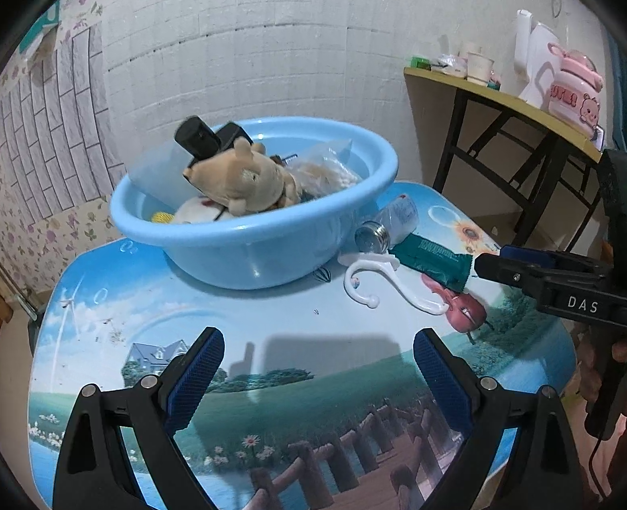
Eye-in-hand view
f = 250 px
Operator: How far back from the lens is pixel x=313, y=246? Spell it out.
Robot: Seventeen centimetres
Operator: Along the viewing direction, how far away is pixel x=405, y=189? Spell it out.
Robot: Thirty-four centimetres
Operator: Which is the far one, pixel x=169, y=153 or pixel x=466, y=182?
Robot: Pixel x=466, y=182
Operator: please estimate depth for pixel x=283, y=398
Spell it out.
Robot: Fourteen centimetres
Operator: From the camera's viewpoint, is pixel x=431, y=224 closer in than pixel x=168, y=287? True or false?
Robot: False
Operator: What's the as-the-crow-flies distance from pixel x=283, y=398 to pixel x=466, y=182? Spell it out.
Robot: One hundred eighteen centimetres
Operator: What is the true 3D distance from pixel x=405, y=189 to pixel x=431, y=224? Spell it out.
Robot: Nine centimetres
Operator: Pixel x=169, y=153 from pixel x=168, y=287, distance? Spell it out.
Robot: Twelve centimetres
